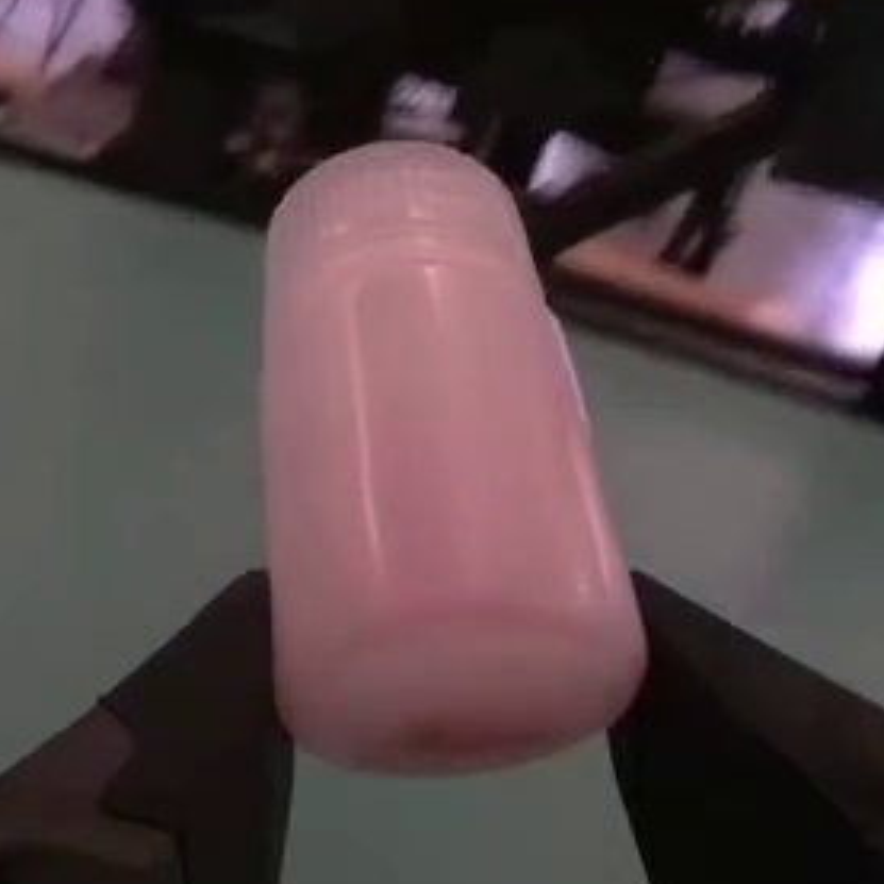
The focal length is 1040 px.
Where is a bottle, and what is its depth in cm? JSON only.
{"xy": [457, 636], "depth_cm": 8.2}
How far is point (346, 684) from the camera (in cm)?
8.2
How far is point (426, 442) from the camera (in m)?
0.089
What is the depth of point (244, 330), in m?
0.386
